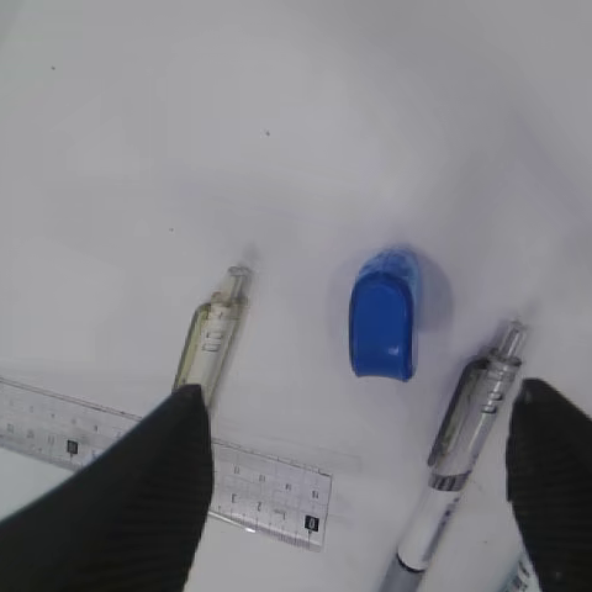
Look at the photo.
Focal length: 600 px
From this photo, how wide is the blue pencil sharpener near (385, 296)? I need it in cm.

The blue pencil sharpener near (385, 296) is approximately 1.9cm in width.

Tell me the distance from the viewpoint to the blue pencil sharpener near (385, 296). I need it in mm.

The estimated depth of the blue pencil sharpener near (385, 296) from the camera is 171mm.

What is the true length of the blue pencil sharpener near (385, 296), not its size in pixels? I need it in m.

The object referred to as the blue pencil sharpener near (385, 296) is roughly 0.041m long.

